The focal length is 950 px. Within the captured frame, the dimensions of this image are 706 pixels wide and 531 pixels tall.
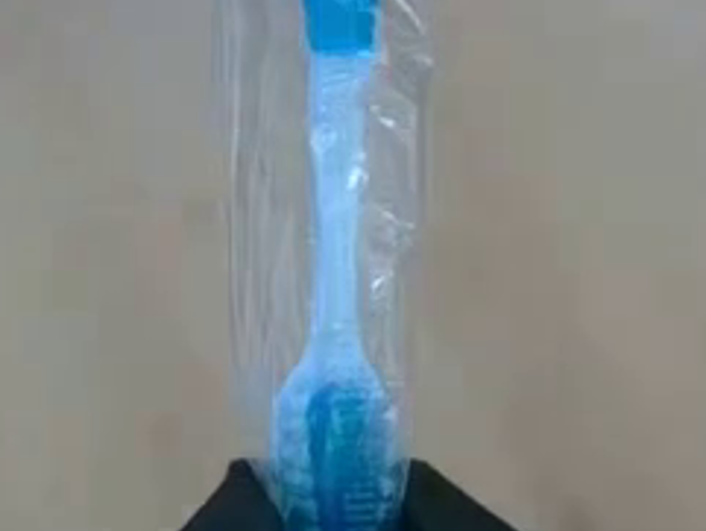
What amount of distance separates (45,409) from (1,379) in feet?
0.036

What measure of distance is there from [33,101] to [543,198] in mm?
109

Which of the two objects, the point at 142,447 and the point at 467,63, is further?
the point at 467,63

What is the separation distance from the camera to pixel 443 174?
7.87 inches

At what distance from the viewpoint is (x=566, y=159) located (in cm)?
20.2

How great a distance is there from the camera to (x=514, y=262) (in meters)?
0.194

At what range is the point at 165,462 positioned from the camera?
17.6cm

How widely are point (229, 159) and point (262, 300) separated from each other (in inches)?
1.24

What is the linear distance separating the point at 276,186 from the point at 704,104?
0.090m

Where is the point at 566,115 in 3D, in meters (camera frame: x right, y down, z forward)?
(0.043, -0.030, 0.206)

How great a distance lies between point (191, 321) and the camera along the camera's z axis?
18.6 cm

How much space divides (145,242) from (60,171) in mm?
24

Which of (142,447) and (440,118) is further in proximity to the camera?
(440,118)

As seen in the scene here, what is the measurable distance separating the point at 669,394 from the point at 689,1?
87 millimetres

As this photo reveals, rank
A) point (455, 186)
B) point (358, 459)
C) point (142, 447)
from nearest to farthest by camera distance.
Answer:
point (358, 459) → point (142, 447) → point (455, 186)

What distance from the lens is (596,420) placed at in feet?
0.605

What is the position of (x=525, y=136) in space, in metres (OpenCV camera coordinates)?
(0.035, -0.026, 0.204)

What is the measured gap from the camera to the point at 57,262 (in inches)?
7.41

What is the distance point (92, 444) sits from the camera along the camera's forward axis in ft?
0.579

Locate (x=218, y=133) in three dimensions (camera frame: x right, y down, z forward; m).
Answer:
(-0.029, -0.027, 0.200)

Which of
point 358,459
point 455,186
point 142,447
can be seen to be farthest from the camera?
point 455,186

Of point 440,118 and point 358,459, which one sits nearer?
point 358,459

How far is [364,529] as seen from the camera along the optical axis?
0.097m
